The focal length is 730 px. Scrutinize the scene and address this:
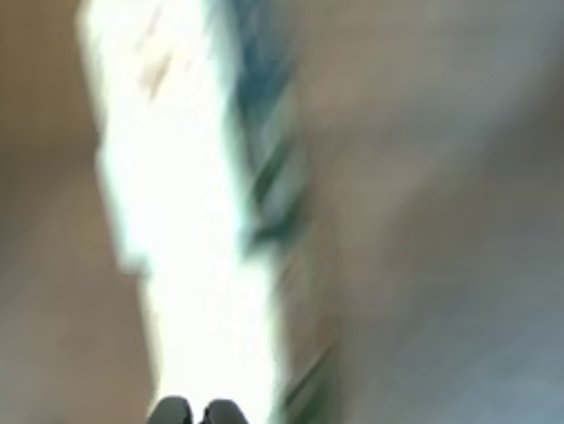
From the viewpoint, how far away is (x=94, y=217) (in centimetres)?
19.3

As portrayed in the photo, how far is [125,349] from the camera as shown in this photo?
200 millimetres

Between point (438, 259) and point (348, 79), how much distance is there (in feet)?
0.138

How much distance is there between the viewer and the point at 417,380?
16.7 centimetres

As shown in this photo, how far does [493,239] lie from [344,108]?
4.0 cm

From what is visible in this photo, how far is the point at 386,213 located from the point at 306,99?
3.0cm

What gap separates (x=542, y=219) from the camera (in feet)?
0.480

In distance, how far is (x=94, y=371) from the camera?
0.682 feet

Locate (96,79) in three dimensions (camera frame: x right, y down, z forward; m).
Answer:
(-0.047, -0.034, 0.180)

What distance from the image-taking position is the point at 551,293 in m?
0.150

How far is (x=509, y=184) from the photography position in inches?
5.78

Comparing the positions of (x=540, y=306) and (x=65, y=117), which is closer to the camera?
(x=540, y=306)

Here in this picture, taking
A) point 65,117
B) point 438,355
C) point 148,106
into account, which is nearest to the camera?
point 148,106

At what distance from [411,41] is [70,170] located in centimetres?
9.7

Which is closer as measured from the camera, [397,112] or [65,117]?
[397,112]

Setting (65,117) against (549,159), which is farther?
(65,117)

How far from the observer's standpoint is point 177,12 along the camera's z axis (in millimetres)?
132

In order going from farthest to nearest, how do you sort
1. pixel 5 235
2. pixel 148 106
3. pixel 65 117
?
pixel 5 235 > pixel 65 117 > pixel 148 106

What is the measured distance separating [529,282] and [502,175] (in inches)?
0.88

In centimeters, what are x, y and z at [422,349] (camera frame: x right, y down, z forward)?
(3.0, 3.0, 16.4)

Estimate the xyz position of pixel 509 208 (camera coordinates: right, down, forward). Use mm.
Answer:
(44, -1, 148)

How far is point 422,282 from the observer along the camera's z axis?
16.0 cm

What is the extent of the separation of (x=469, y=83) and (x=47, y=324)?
0.138 meters
